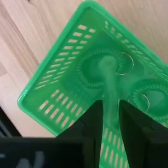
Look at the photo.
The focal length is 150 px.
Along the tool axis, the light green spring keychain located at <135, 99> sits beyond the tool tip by 0.05 m.
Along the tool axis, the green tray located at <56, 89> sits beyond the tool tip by 0.06 m.
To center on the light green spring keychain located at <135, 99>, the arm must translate right.
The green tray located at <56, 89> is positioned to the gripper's left.
